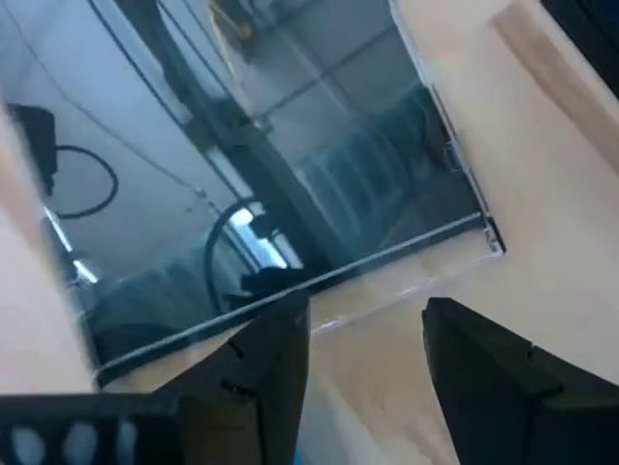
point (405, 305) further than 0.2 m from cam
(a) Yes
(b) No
(b)

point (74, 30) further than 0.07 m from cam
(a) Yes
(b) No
(a)

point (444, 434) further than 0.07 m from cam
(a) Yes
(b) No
(a)

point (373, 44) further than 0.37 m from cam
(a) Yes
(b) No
(b)

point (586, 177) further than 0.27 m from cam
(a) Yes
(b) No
(b)

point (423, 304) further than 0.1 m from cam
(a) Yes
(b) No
(a)

